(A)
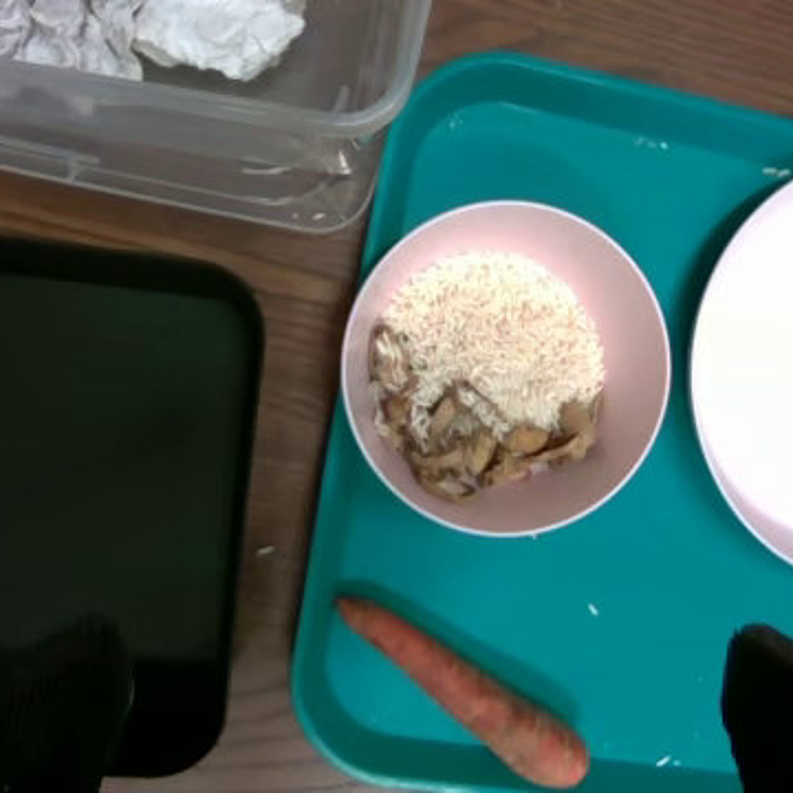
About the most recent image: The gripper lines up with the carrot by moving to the right.
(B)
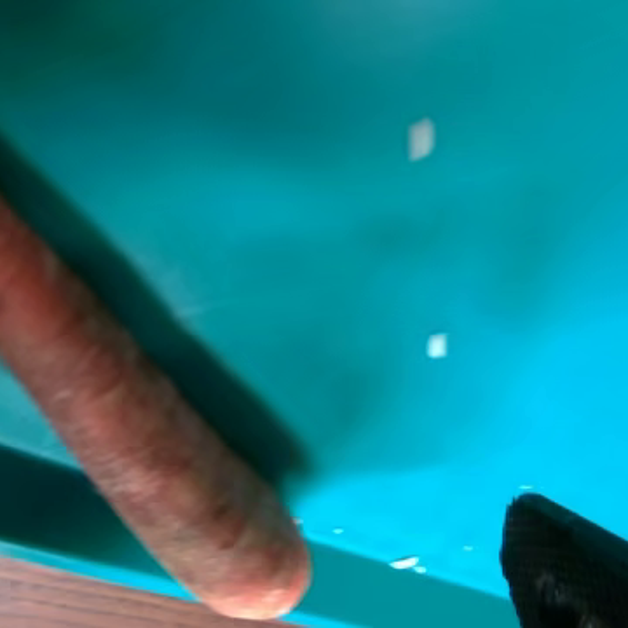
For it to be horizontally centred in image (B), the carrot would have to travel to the right.
